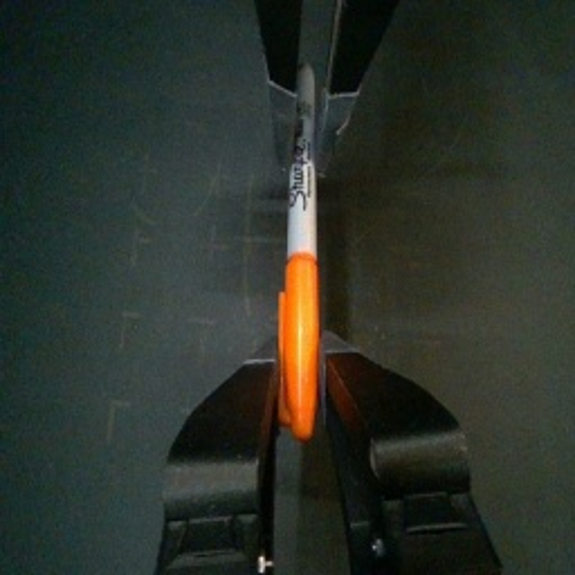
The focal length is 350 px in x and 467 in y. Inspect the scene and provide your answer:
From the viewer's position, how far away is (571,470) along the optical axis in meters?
0.160

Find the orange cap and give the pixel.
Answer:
(299, 360)

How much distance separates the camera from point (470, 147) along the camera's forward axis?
196 mm

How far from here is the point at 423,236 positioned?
186mm

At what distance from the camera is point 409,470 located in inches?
2.45

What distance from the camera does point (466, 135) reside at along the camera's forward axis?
0.649 ft

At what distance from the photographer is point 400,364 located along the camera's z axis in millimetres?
173
